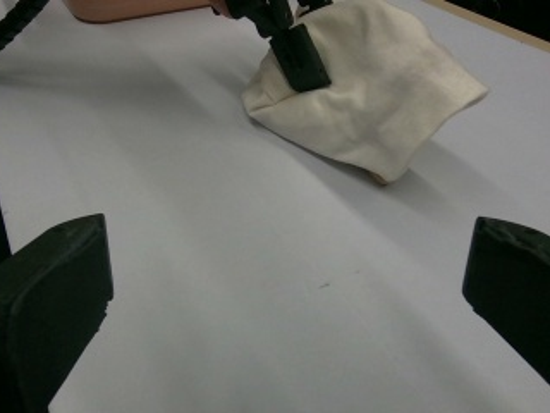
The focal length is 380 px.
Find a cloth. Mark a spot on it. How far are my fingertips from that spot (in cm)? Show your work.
Where the fingertips would meet: pixel (285, 227), depth ≈ 11.2 cm
Cloth: pixel (372, 95), depth ≈ 20.7 cm
Ahead = object depth - fingertip depth = 20.7 - 11.2 = 9.5 cm
Right of the fingertips ≈ 5.6 cm
Down from the fingertips ≈ -6.8 cm
Total distance = √(ahead² + right² + down²) = √(9.5² + 5.6² + (-6.8)²) = 13.0 cm
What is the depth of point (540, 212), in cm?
22.2
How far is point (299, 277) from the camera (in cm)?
18.2
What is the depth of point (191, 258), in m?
0.186
